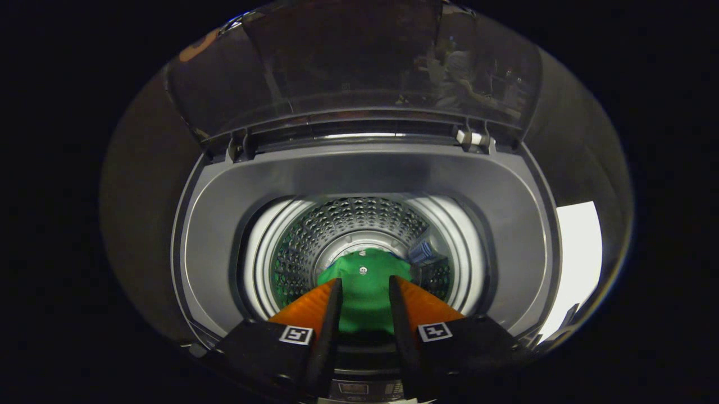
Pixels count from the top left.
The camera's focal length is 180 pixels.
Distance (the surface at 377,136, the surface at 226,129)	16.8 centimeters.
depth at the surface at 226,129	14.0 centimeters.
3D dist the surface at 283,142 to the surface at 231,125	6.9 centimeters.
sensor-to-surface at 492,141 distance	13.2 centimeters.
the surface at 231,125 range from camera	13.8 centimeters.
